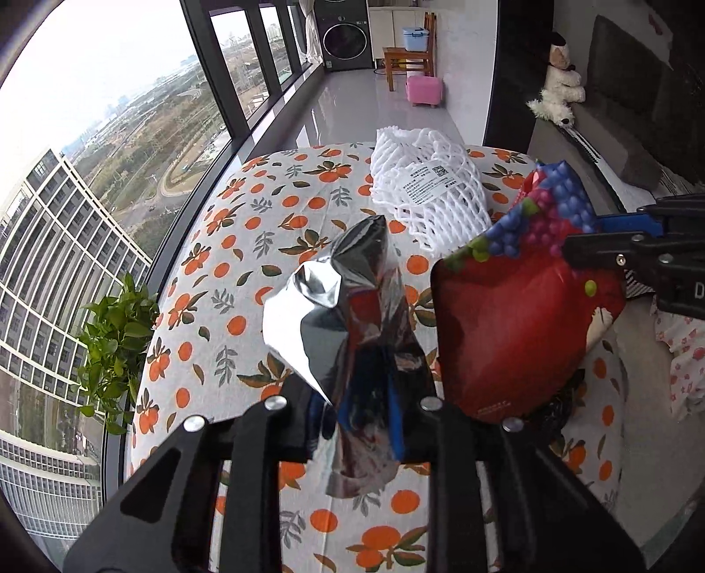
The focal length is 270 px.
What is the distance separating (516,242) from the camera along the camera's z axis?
0.400ft

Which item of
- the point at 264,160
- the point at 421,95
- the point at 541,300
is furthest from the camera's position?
the point at 421,95

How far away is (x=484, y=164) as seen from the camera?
0.317 meters

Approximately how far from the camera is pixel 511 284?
0.418 feet

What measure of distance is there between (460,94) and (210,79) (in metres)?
1.490

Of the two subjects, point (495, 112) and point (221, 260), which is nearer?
point (221, 260)

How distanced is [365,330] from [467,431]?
49 millimetres

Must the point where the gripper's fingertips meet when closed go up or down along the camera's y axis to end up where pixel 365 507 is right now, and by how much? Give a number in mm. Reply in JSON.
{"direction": "down", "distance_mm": 123}

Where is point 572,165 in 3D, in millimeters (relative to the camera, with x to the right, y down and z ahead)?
(826, -459, 698)

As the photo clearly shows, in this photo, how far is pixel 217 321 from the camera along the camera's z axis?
0.242 metres

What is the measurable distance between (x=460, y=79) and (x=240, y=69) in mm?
1477

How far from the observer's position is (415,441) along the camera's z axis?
6.7 cm

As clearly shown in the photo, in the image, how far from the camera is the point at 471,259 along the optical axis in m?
0.133

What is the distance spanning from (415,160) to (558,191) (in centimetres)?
17.8

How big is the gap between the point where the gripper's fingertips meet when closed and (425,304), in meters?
0.113

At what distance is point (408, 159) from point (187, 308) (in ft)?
0.948

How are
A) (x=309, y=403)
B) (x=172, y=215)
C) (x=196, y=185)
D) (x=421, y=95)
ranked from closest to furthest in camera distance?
(x=309, y=403)
(x=172, y=215)
(x=196, y=185)
(x=421, y=95)

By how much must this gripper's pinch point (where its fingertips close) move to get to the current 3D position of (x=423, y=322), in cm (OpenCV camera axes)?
(5.7, -0.5, 8.6)

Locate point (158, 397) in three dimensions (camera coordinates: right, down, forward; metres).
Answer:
(-0.204, 0.116, 0.209)

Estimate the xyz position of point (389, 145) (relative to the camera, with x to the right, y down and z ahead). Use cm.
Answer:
(3.9, -15.3, 26.5)

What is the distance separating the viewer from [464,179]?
24.4cm

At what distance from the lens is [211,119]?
1202 mm

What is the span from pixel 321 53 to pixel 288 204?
134.82 inches

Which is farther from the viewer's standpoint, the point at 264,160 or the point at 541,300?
the point at 264,160

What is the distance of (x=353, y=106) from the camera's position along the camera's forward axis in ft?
6.267

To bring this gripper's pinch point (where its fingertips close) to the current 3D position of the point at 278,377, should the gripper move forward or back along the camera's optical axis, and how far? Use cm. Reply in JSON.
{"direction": "forward", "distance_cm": 7.6}
